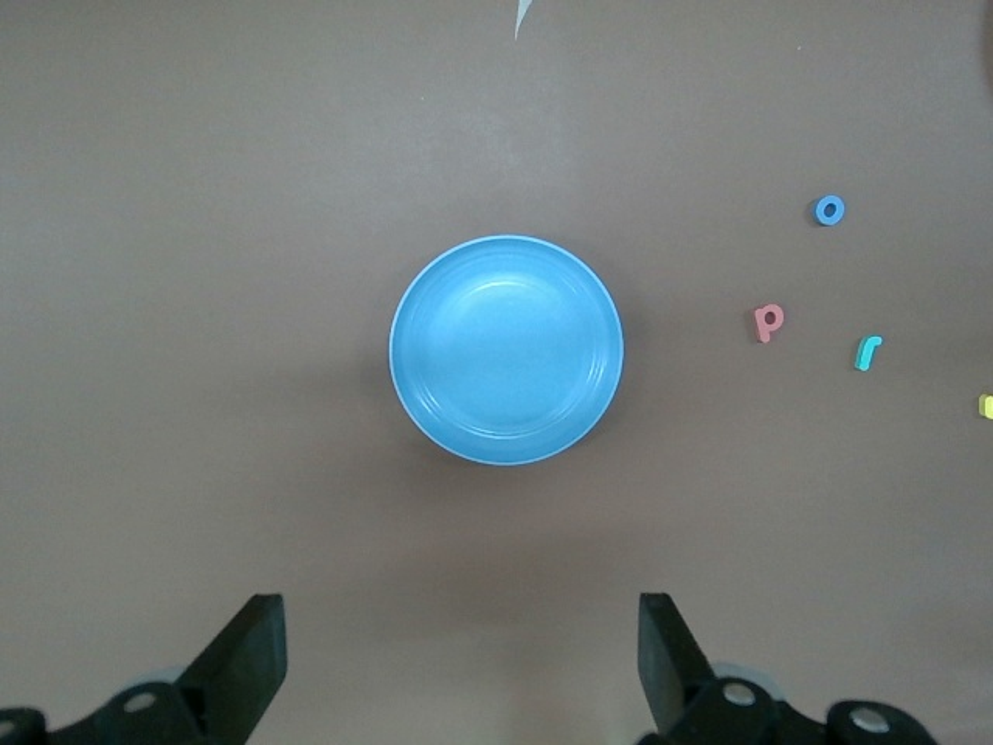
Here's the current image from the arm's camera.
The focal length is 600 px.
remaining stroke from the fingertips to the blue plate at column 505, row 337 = 0.37 m
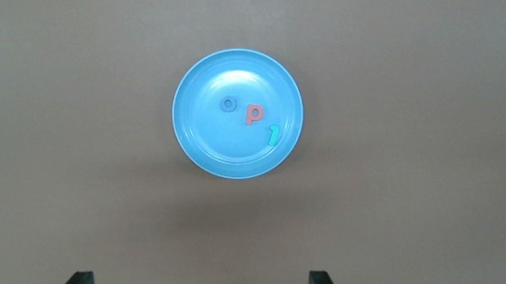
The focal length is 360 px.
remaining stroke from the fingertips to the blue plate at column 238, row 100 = 0.41 m
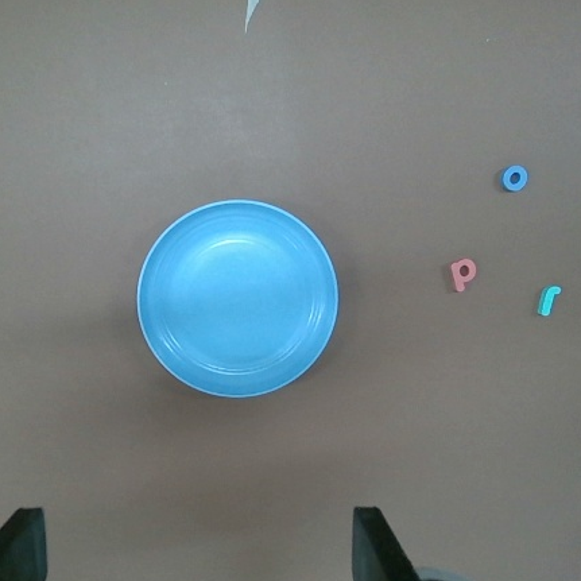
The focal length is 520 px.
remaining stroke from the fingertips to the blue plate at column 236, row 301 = 0.37 m
